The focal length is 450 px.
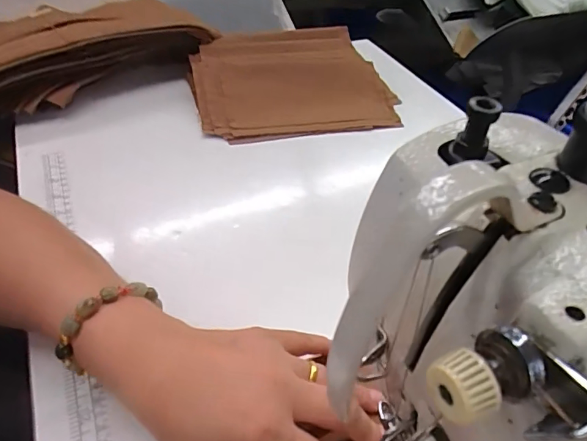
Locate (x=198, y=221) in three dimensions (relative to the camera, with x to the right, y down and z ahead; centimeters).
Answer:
(-12.2, 0.1, 58.9)

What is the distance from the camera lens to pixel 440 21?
102.9 cm

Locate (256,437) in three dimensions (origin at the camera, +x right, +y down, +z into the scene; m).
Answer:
(-0.020, 0.117, 0.244)

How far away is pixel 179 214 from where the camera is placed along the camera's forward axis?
58.5 cm

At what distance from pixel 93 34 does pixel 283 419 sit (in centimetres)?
50.7

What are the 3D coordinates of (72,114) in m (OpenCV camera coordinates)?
(-0.255, -0.122, 0.533)

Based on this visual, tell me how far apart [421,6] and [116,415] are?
1.027 meters

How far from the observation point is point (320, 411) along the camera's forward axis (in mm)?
260

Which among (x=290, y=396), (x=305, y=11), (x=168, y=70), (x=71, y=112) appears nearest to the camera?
(x=290, y=396)

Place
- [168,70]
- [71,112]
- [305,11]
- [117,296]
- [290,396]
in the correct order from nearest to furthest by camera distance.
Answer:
[290,396], [117,296], [71,112], [168,70], [305,11]

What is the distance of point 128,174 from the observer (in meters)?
0.558

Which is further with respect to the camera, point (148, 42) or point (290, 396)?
point (148, 42)

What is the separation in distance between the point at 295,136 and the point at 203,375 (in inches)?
13.49

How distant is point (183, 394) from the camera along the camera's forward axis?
0.255 meters

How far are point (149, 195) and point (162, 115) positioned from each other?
0.101 m

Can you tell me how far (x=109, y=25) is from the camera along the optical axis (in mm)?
586

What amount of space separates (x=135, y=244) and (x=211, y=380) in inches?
14.86

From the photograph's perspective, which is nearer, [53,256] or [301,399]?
[301,399]

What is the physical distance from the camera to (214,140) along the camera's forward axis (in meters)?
0.528

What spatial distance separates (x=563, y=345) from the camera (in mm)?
97

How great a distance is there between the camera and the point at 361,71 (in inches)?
24.16

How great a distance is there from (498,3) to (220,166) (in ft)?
2.697

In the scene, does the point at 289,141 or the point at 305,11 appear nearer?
the point at 289,141
